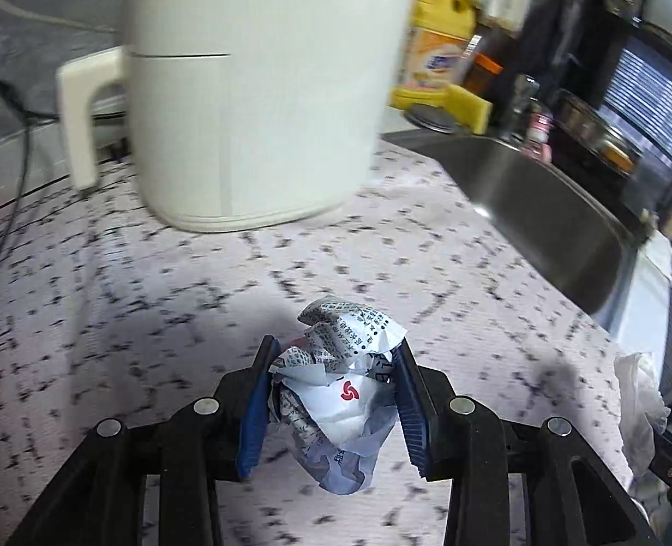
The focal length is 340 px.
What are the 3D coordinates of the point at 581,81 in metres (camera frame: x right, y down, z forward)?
(0.562, -0.427, 0.515)

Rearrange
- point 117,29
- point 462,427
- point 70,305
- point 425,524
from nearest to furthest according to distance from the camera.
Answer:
1. point 462,427
2. point 425,524
3. point 70,305
4. point 117,29

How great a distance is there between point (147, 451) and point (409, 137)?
44.5 centimetres

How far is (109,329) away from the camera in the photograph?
0.567 ft

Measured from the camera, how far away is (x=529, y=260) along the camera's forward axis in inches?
21.30

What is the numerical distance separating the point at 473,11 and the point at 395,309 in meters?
0.551

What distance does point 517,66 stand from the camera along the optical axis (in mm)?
482

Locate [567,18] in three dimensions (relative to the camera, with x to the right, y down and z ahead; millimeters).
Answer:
(450, -482, 384)

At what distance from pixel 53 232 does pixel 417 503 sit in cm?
32.9

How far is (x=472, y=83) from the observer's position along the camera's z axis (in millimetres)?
570

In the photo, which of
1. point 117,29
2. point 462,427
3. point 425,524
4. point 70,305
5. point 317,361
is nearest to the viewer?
point 462,427

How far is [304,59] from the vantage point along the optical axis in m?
0.156

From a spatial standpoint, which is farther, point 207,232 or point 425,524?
point 207,232

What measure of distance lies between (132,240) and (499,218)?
0.577m

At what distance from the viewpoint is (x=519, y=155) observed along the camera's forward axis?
50.5 centimetres

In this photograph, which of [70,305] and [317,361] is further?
[70,305]

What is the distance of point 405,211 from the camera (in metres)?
0.292

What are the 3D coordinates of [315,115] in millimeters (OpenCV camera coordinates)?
(-13, -96, 189)

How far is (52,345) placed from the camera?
0.505ft

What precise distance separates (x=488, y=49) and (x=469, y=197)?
1.069 ft

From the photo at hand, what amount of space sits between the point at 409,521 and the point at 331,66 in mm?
253

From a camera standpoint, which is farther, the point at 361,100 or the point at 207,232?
the point at 207,232

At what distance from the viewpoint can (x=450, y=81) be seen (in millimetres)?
487
